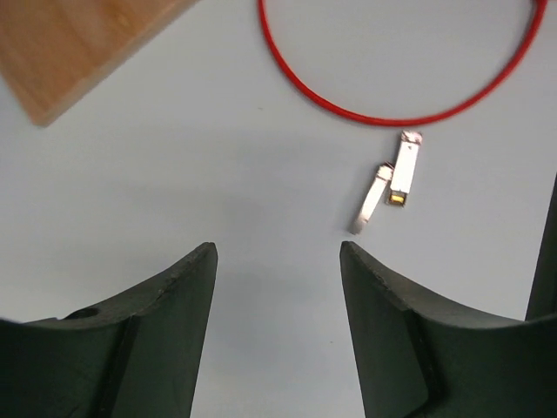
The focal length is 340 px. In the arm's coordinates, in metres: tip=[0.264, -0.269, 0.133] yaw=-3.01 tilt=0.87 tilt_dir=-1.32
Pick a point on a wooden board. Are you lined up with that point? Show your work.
Wooden board: at (61, 45)
Spot straight below the gripper: (302, 230)
Error right in the image ~ -0.198 m
Error up in the image ~ 0.154 m
Image right, in the arm's axes = (cos(yaw), sin(yaw)) = (cos(-3.01), sin(-3.01)) = (-0.991, -0.131)
Image up, in the arm's axes = (-sin(yaw), cos(yaw)) = (0.131, -0.991)
Move = error right * image right + error up * image up = -0.198 * (-0.991, -0.131) + 0.154 * (0.131, -0.991) = (0.216, -0.127) m
Goal = tip + move = (0.264, -0.269) + (0.216, -0.127) = (0.480, -0.396) m
Distance to move = sqrt(0.216**2 + (-0.127)**2) = 0.251 m
Lined up (within 0.02 m)? 0.251 >= 0.02, so no
